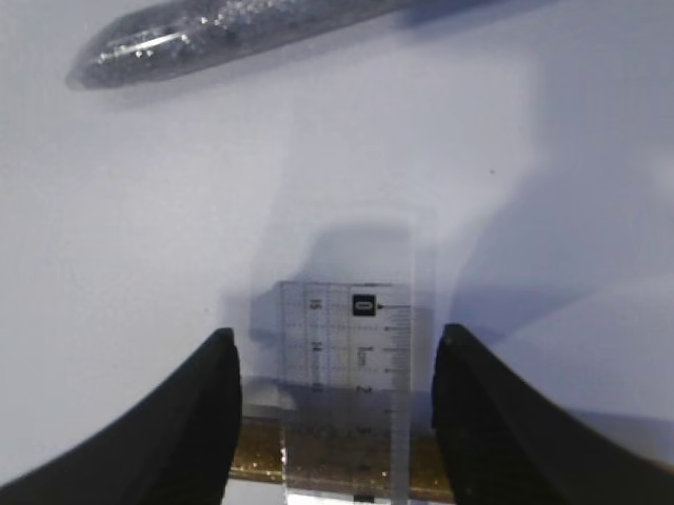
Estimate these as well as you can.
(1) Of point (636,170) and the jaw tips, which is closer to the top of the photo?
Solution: point (636,170)
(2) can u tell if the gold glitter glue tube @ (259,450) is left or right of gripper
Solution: left
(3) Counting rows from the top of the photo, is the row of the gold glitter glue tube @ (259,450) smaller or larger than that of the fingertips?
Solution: larger
